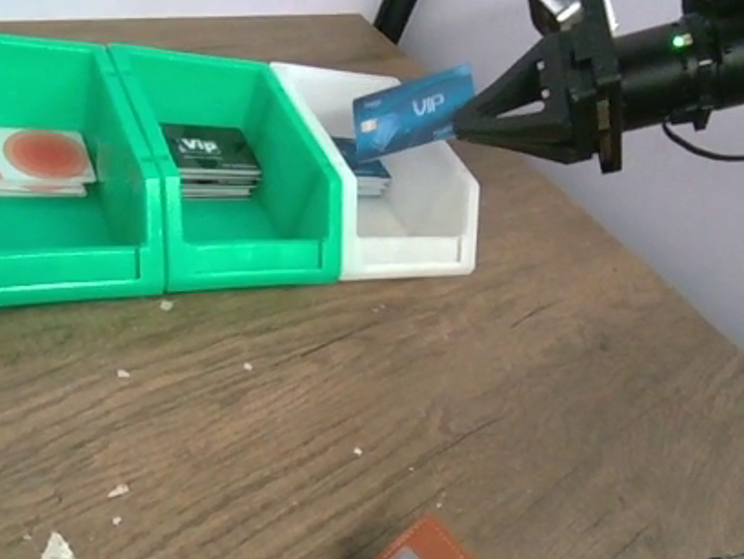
Locate a green bin and estimate the distance from the camera (m). If something is missing from the image, reply 'absent'.
=> (233, 255), 0.441 m
At which pixel can you see the white bin, and how far away, in m? If something is missing from the image, reply 'absent'.
=> (410, 246), 0.514 m
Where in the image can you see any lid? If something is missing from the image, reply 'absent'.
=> absent
